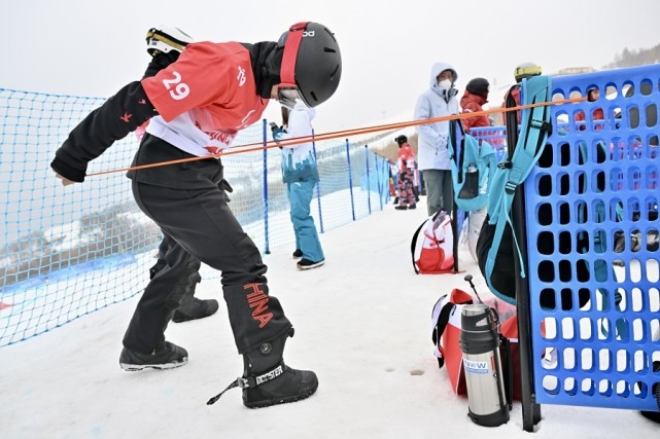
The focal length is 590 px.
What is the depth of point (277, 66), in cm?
180.9
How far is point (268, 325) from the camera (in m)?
1.89
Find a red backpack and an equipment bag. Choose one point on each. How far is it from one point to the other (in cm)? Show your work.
Red backpack: pixel (433, 245), depth: about 350.7 cm
Equipment bag: pixel (508, 183), depth: about 155.7 cm
Gap across the image: about 28.9 cm
Depth gap = 350.7 - 155.7 = 195.0 cm
Straight-line distance = sqrt(gap across the image^2 + depth gap^2) = sqrt(28.9^2 + 195.0^2) = 197.1 cm
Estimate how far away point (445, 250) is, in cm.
348.3
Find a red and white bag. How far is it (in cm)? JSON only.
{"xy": [452, 342], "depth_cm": 193.0}
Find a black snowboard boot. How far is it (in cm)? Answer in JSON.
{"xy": [271, 378], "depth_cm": 188.8}
